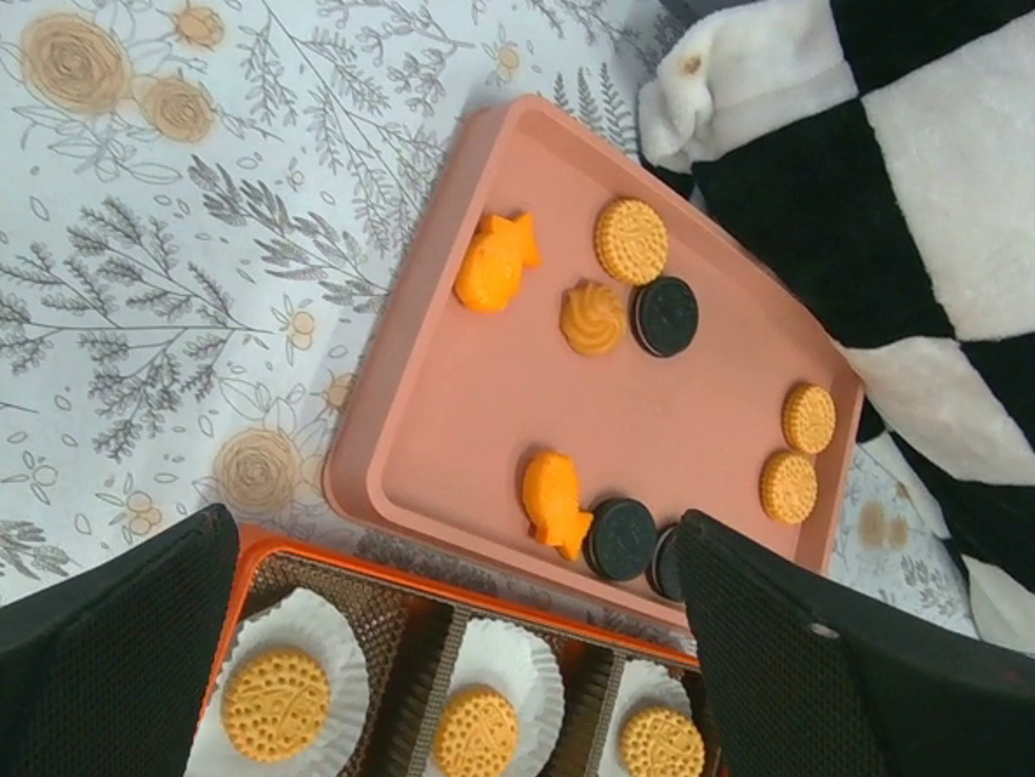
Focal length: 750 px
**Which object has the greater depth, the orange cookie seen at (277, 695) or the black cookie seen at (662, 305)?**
black cookie

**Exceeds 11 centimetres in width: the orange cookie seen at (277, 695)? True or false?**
False

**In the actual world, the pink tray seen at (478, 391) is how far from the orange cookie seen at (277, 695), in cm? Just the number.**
17.1

